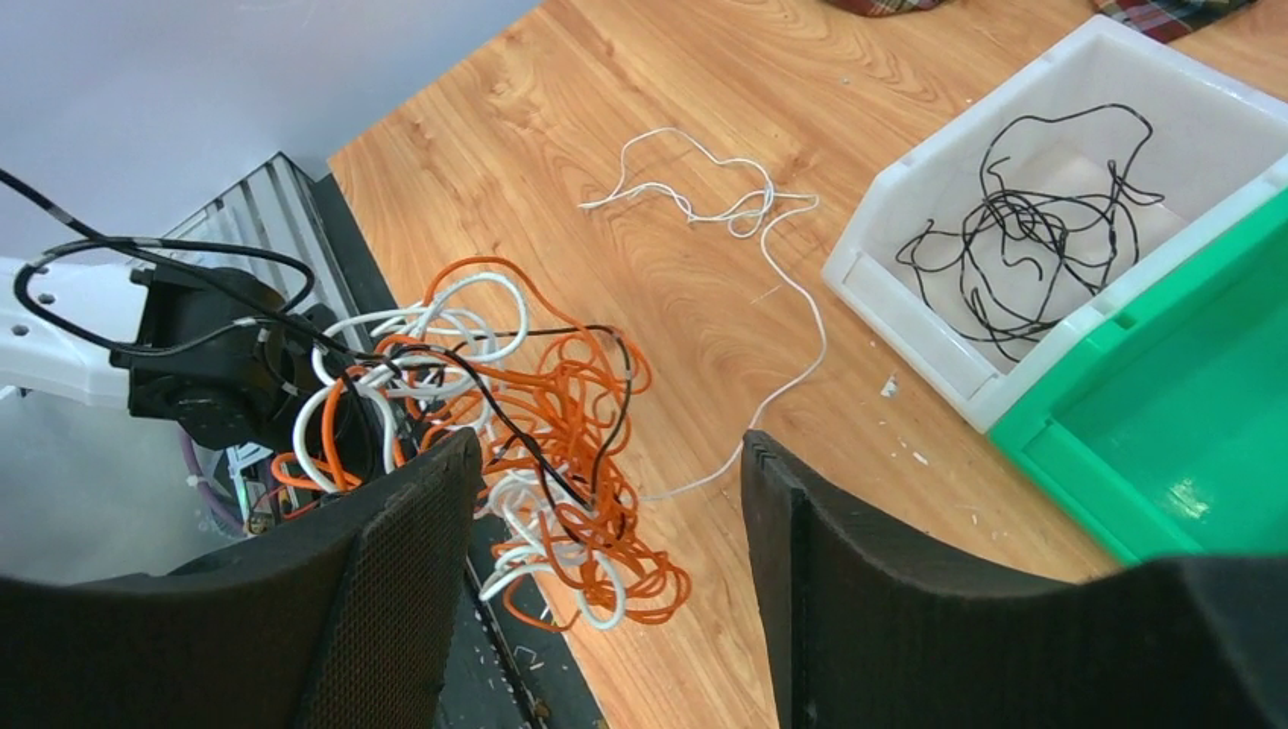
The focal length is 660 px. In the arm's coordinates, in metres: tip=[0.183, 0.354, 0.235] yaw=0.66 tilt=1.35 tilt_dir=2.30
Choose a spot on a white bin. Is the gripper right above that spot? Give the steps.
White bin: pixel (1214, 155)
Where the gripper would land: (747, 587)
Error right in the image ≈ 0.243 m
Error up in the image ≈ 0.180 m
Image right, in the arm's axes = (cos(yaw), sin(yaw)) = (cos(0.66), sin(0.66)) = (0.790, 0.613)
Image up, in the arm's axes = (-sin(yaw), cos(yaw)) = (-0.613, 0.790)
Move = error right × image right + error up × image up = 0.243 × (0.790, 0.613) + 0.180 × (-0.613, 0.790) = (0.082, 0.291) m
New position = tip + move = (0.183, 0.354) + (0.082, 0.291) = (0.265, 0.645) m
Distance to move = √(0.082² + 0.291²) = 0.302 m
Lined up (within 0.02 m)? 0.302 ≥ 0.02, so no
